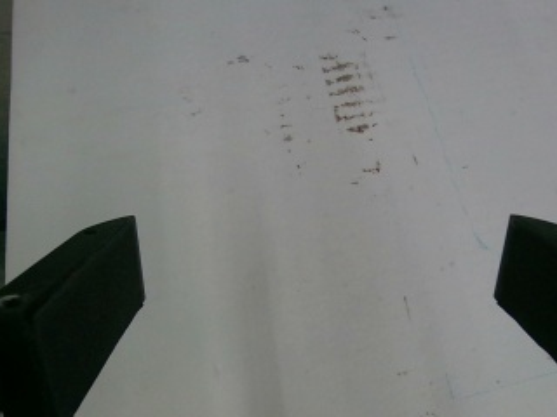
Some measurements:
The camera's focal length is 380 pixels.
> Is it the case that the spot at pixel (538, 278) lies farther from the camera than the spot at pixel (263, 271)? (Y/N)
N
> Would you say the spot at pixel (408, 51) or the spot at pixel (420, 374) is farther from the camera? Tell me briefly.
The spot at pixel (408, 51), I'd say.
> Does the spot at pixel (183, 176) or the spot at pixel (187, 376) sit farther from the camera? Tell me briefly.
the spot at pixel (183, 176)
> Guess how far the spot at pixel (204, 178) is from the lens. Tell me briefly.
Close to 25.6 cm.
